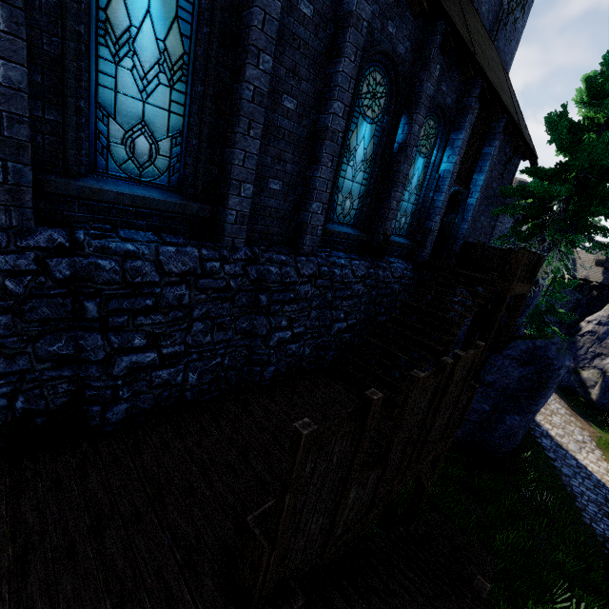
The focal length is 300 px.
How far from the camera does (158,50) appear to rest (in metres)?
4.29

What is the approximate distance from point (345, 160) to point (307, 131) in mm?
1458

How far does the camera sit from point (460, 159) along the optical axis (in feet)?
33.7

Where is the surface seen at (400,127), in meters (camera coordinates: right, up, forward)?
(2.59, 4.77, 8.23)

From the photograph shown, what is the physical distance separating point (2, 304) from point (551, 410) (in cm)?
2504

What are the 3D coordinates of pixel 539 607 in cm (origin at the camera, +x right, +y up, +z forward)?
(599, -774, 778)

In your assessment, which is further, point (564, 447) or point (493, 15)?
point (564, 447)

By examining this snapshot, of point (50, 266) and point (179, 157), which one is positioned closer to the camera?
point (50, 266)

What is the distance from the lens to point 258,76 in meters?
4.84

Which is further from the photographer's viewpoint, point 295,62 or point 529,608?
point 529,608

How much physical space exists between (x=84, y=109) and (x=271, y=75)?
3122 mm

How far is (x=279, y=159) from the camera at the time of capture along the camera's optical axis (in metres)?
6.11

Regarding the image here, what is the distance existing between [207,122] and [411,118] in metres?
5.71

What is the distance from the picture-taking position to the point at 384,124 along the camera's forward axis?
788 centimetres

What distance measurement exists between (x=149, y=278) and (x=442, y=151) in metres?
9.86

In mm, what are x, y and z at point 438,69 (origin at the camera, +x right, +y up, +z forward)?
(3432, 6021, 7816)

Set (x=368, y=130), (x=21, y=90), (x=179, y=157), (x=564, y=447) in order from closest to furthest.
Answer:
1. (x=21, y=90)
2. (x=179, y=157)
3. (x=368, y=130)
4. (x=564, y=447)

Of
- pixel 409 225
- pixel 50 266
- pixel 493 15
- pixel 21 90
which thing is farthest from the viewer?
pixel 493 15

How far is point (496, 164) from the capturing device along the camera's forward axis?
44.5ft

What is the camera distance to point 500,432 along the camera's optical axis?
42.7ft

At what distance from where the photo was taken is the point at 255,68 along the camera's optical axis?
4770 millimetres

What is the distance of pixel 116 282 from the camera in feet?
14.1

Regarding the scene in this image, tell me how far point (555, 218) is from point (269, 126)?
13441 millimetres
